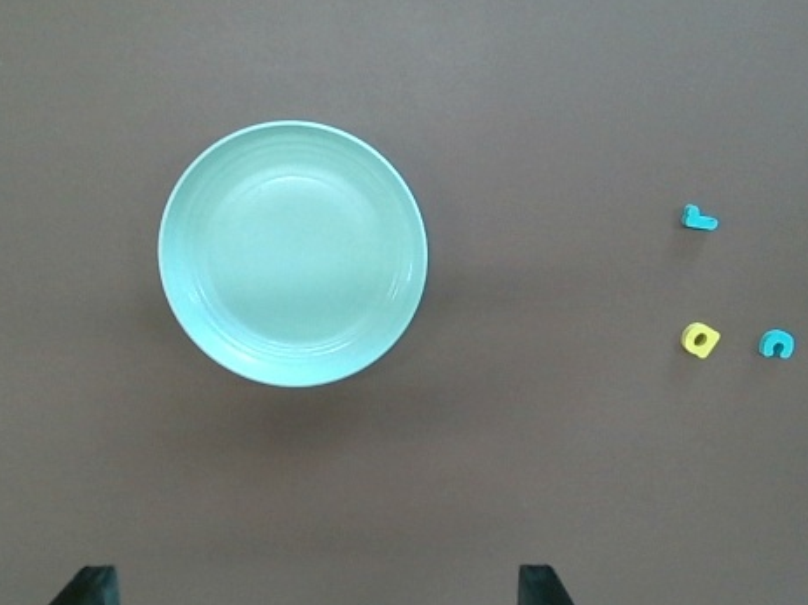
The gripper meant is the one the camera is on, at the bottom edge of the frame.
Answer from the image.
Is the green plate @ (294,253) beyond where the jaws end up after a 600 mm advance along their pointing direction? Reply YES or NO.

NO

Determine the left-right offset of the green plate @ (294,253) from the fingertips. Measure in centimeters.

Roughly 4.3 cm left for the green plate @ (294,253).

